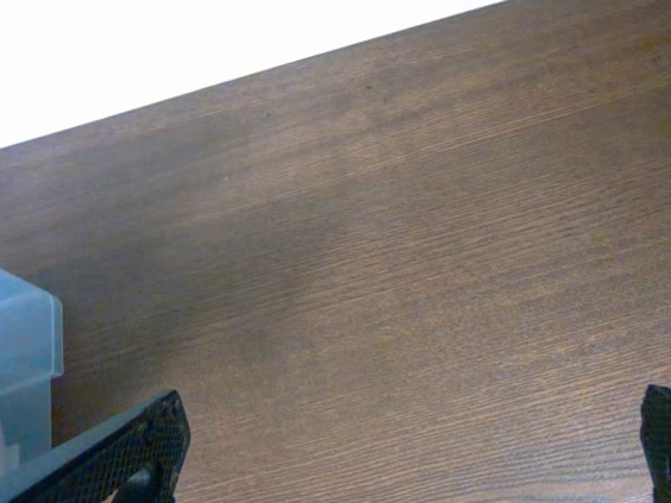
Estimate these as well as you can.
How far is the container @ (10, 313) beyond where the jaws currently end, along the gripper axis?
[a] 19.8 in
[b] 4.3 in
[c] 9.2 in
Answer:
c
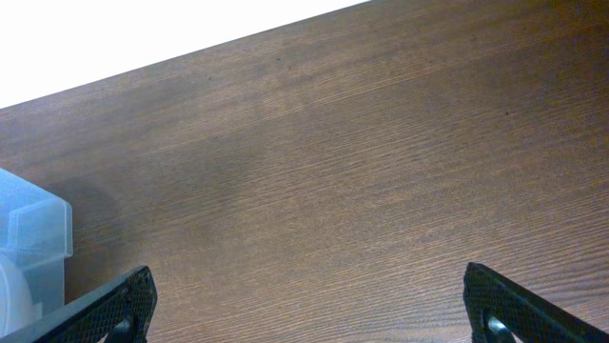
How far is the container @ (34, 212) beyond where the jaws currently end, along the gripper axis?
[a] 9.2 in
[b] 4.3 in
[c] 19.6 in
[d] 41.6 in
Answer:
a
